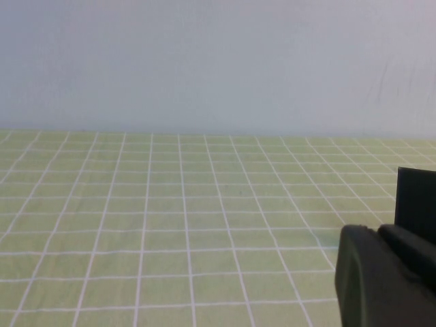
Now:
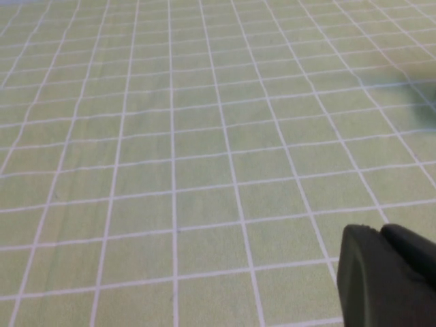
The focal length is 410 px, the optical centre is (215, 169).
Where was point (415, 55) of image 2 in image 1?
[367, 221]
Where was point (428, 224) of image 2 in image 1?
out of view
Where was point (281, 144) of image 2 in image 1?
[243, 299]
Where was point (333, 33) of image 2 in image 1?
[295, 191]
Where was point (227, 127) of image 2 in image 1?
[193, 275]
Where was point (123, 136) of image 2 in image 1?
[90, 277]
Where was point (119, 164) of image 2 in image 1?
[81, 308]
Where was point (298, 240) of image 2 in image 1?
out of view
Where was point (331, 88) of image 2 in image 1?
[292, 245]
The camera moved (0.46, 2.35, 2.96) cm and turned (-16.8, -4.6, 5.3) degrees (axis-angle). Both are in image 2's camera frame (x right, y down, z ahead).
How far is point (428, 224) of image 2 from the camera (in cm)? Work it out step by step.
Match in image 1: out of view, so can't triangulate
Estimated depth: about 27.8 cm
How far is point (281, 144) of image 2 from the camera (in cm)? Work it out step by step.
Match in image 1: (243, 299)
Lens distortion: small
Corrected for the turn = (243, 299) rotated by (16.8, 4.6, -5.3) degrees = (280, 171)
Disparity in y = 171 - 144 = 27 px
Pixels from centre = 171 - 169 = 2 px
Depth = (focal length * move down - pixels from centre * move ahead) / disparity = (410 * 2.35 - 2 * 2.96) / 27 = (963.5 - 5.92) / 27 = 957.58 / 27 = 35.5 cm
